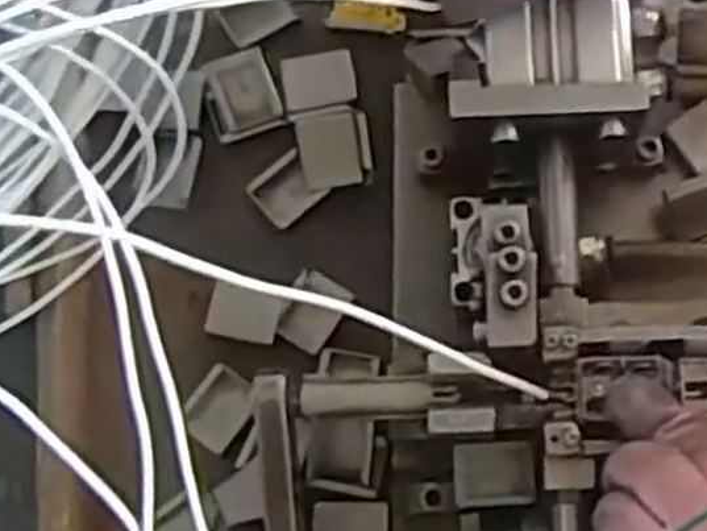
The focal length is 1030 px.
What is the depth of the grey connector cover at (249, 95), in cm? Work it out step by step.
Edges: (230, 54), (257, 135)
Physical size ~ 3.9 cm
Size in pixels = sqrt((257 - 230)**2 + (135 - 54)**2) = 85 px
Distance from the camera = focal length * physical size / size in pixels = 1030 * 3.9 / 85 = 47.3 cm
